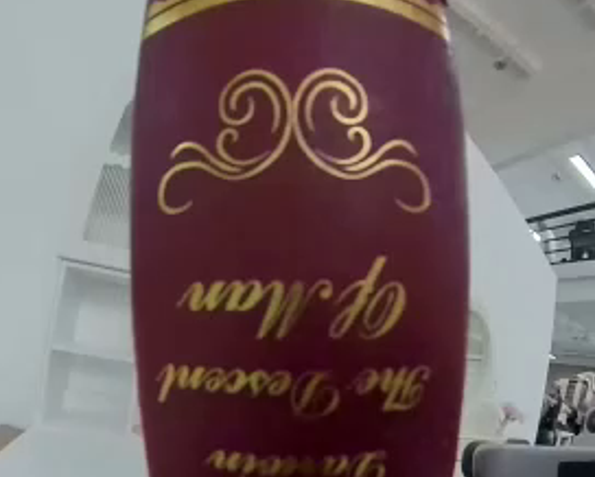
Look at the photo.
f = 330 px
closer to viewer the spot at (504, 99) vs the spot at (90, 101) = The spot at (90, 101).
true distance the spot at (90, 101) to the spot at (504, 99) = 4.0 metres.
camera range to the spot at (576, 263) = 4.1 metres.
